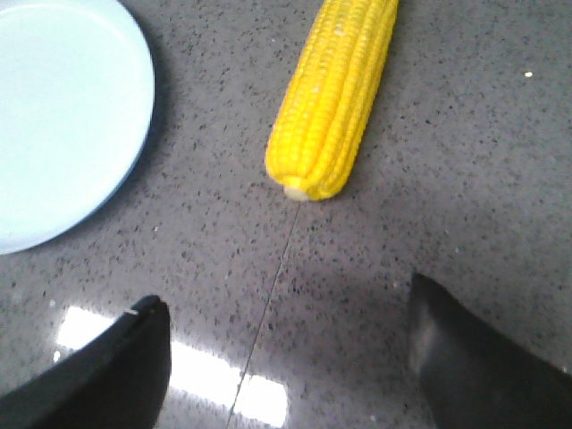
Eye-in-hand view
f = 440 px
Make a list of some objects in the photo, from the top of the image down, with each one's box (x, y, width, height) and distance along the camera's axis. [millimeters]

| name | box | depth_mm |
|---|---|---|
| yellow corn cob | [265, 0, 134, 200] | 229 |
| light blue plate | [0, 0, 154, 255] | 291 |

